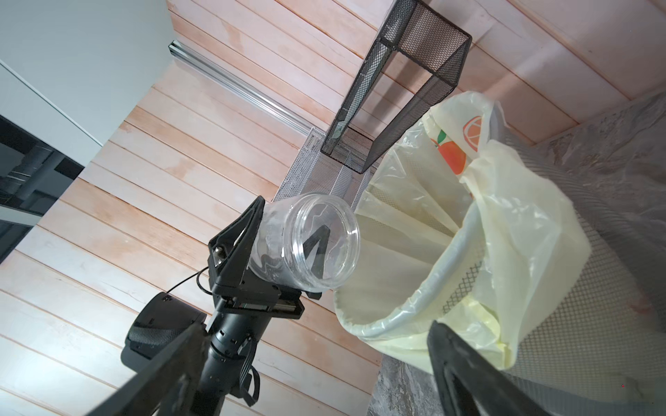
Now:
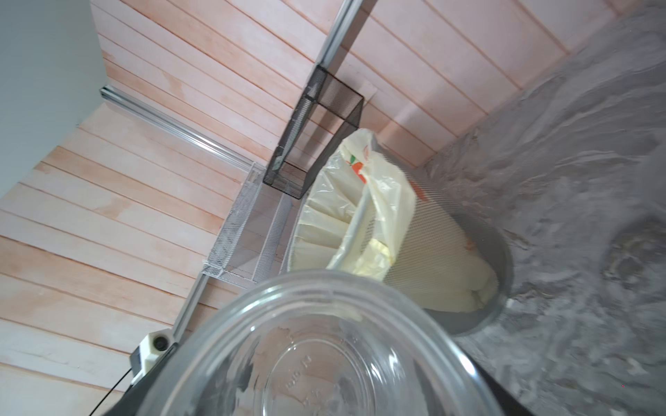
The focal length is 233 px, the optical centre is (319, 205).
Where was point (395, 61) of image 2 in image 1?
out of view
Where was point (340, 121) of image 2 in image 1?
[427, 74]
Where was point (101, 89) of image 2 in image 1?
[169, 46]
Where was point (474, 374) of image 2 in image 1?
moved
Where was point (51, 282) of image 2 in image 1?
[133, 233]
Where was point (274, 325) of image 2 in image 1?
moved
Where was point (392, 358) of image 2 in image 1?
moved
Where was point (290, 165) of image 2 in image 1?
[353, 131]
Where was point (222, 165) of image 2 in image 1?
[281, 128]
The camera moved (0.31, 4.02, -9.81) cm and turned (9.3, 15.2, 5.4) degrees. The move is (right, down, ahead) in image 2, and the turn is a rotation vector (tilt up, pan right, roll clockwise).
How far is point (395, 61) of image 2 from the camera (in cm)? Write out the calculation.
Same point in image 1: out of view, so can't triangulate
Depth by eye ≈ 52.2 cm
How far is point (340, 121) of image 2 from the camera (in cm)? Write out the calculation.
Same point in image 1: (427, 74)
Lens distortion: small, but non-square pixels can throw off triangulation
Depth by eye ≈ 67.6 cm
